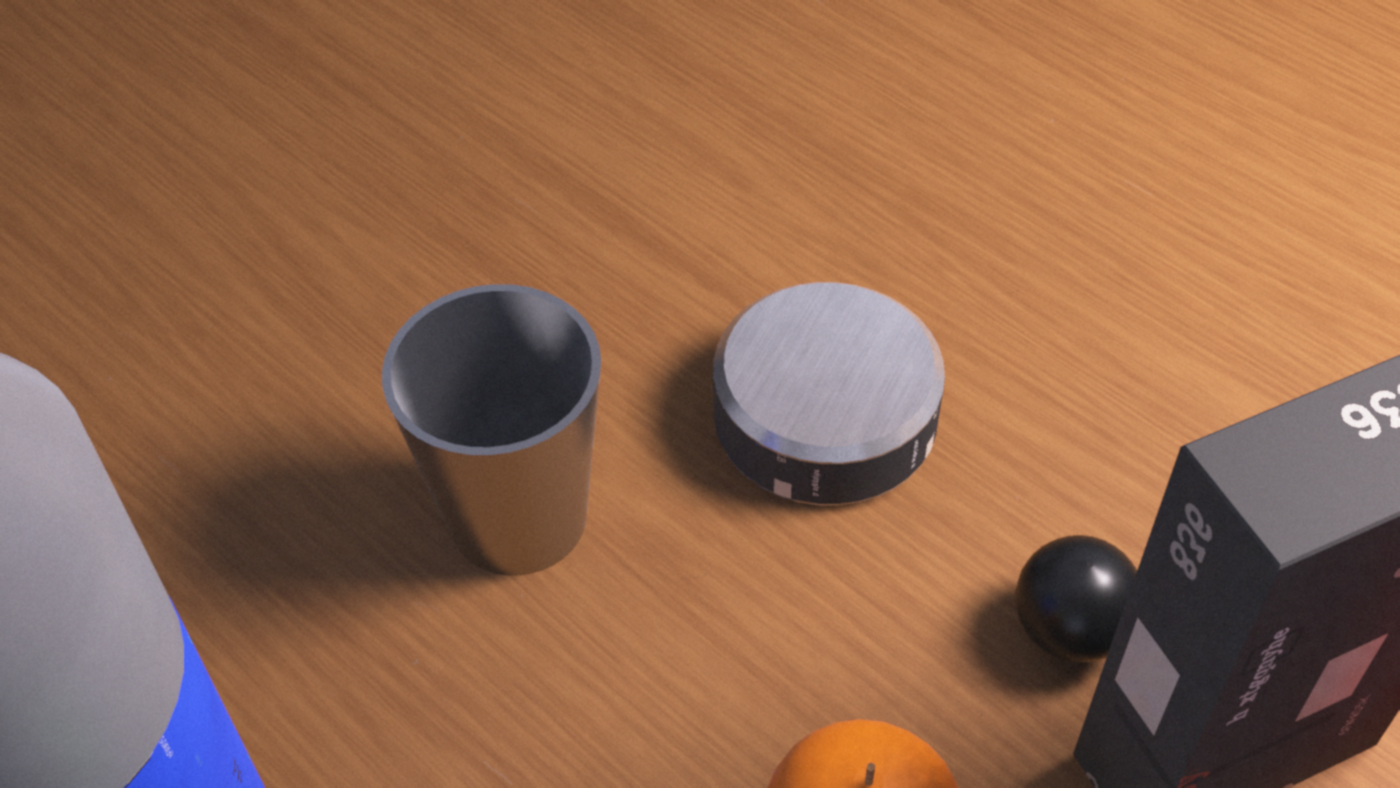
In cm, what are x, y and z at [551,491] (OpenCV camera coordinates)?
(-4.9, 3.2, 56.9)

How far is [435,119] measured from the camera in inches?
29.88

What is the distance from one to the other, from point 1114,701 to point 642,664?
16.2 cm

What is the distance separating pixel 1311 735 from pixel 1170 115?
0.32 metres

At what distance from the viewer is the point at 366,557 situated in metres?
0.62

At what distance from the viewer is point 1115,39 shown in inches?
30.89

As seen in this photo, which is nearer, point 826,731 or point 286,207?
point 826,731

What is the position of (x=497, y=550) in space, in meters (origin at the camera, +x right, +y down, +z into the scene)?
(-0.070, 0.054, 0.595)

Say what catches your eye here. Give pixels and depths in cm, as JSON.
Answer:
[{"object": "ball", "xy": [1074, 596], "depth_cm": 55.8}, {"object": "can", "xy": [827, 393], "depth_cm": 61.7}]

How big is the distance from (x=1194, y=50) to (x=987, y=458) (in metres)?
0.26

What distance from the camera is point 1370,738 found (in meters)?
0.56

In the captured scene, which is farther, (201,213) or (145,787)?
(201,213)

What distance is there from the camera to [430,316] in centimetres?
57.4

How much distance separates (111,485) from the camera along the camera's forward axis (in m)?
0.38

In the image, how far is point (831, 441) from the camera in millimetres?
604

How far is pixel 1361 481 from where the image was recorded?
1.382ft

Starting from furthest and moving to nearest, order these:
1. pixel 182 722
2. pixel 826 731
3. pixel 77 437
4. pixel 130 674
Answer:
pixel 826 731 → pixel 182 722 → pixel 130 674 → pixel 77 437

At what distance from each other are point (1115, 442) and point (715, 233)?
7.32 inches
